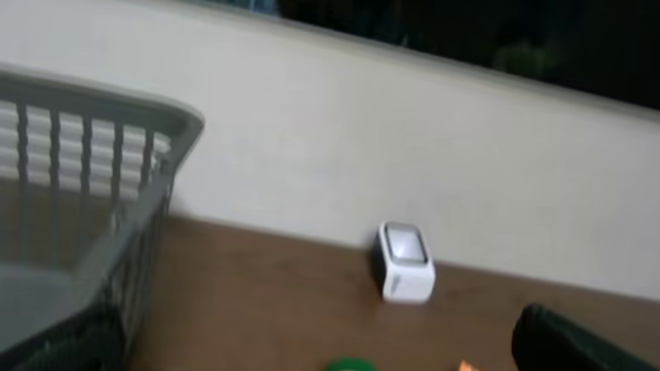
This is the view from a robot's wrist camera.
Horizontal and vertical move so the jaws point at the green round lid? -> 1.6 inches to the right and 12.5 inches down
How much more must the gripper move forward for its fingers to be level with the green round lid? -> 10.0 inches
